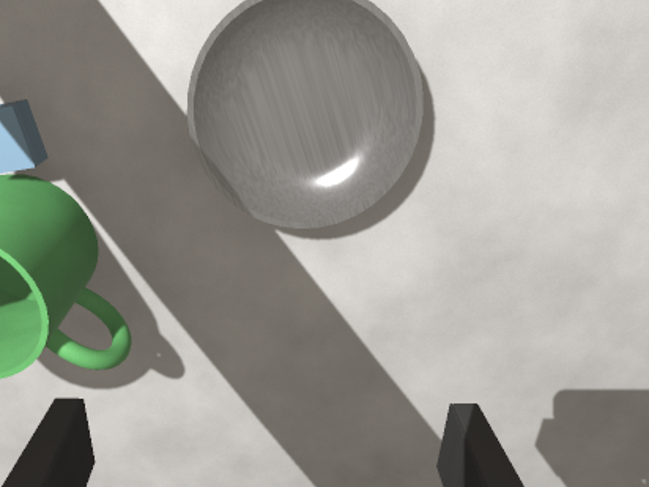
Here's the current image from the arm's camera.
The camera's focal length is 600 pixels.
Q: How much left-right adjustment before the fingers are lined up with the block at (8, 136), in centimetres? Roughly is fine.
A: 12cm left
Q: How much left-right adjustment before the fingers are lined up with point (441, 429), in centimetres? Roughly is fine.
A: 11cm right
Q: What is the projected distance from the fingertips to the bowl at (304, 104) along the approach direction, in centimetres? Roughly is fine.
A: 20cm
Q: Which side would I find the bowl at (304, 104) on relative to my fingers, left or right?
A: Right
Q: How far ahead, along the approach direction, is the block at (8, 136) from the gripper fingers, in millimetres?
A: 188mm
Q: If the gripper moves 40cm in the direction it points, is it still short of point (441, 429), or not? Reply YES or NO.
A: NO
